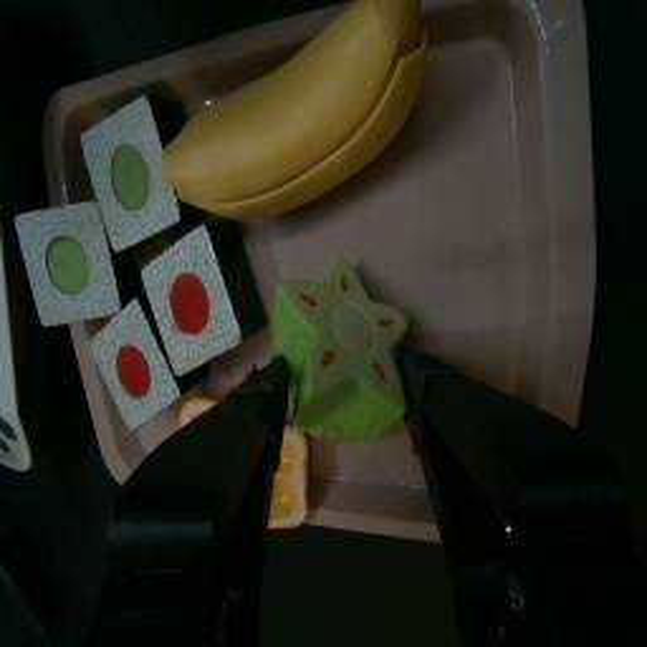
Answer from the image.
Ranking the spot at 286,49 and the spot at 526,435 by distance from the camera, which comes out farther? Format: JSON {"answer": "spot at 286,49"}
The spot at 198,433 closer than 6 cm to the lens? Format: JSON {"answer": false}
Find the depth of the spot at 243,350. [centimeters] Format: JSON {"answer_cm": 17.4}
